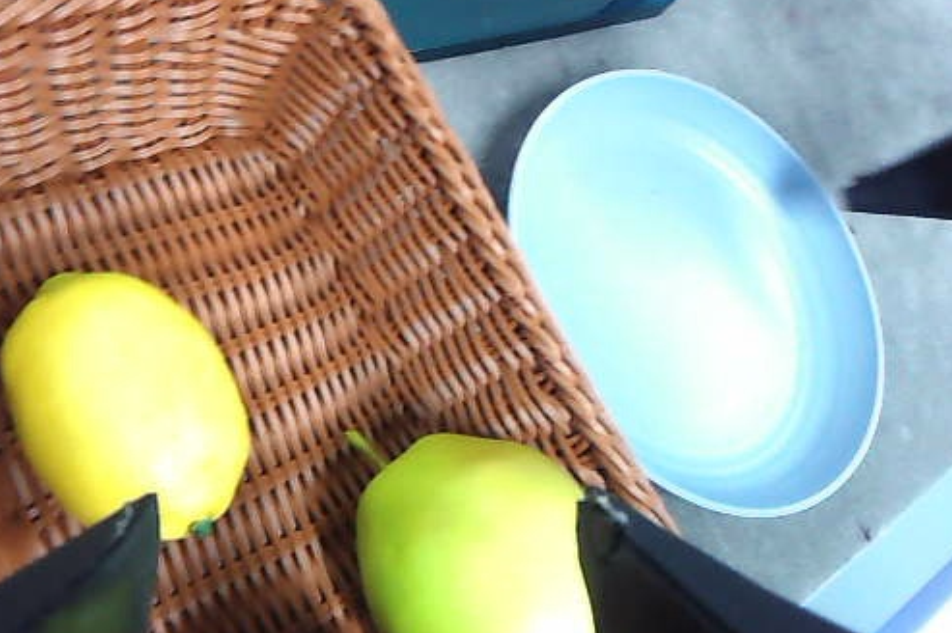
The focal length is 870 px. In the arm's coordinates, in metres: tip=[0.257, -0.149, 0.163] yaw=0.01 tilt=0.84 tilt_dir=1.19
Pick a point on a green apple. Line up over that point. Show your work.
Green apple: at (477, 583)
Where the gripper would land: (180, 618)
Error right in the picture ≈ 0.067 m
Error up in the picture ≈ 0.005 m
Picture right, in the arm's axes = (cos(yaw), sin(yaw)) = (cos(0.01), sin(0.01)) = (1.000, 0.010)
Picture up, in the arm's axes = (-sin(yaw), cos(yaw)) = (-0.010, 1.000)
Move = error right × picture right + error up × picture up = 0.067 × (1.000, 0.010) + 0.005 × (-0.010, 1.000) = (0.067, 0.006) m
New position = tip + move = (0.257, -0.149) + (0.067, 0.006) = (0.324, -0.143) m
Length of the move = √(0.067² + 0.006²) = 0.067 m
Lined up already (within 0.02 m)? 0.067 ≥ 0.02, so no
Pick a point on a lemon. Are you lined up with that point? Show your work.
Lemon: at (122, 402)
Where the gripper would land: (180, 618)
Error right in the picture ≈ -0.029 m
Error up in the picture ≈ 0.045 m
Picture right, in the arm's axes = (cos(yaw), sin(yaw)) = (cos(0.01), sin(0.01)) = (1.000, 0.010)
Picture up, in the arm's axes = (-sin(yaw), cos(yaw)) = (-0.010, 1.000)
Move = error right × picture right + error up × picture up = -0.029 × (1.000, 0.010) + 0.045 × (-0.010, 1.000) = (-0.029, 0.045) m
New position = tip + move = (0.257, -0.149) + (-0.029, 0.045) = (0.228, -0.104) m
Length of the move = √((-0.029)² + 0.045²) = 0.054 m
Lined up (within 0.02 m)? 0.054 ≥ 0.02, so no
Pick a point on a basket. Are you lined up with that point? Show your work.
Basket: at (321, 132)
Where the gripper would land: (180, 618)
Error right in the picture ≈ 0.033 m
Error up in the picture ≈ 0.165 m
Picture right, in the arm's axes = (cos(yaw), sin(yaw)) = (cos(0.01), sin(0.01)) = (1.000, 0.010)
Picture up, in the arm's axes = (-sin(yaw), cos(yaw)) = (-0.010, 1.000)
Move = error right × picture right + error up × picture up = 0.033 × (1.000, 0.010) + 0.165 × (-0.010, 1.000) = (0.031, 0.165) m
New position = tip + move = (0.257, -0.149) + (0.031, 0.165) = (0.288, 0.016) m
Length of the move = √(0.031² + 0.165²) = 0.168 m
Lined up (within 0.02 m)? 0.168 ≥ 0.02, so no
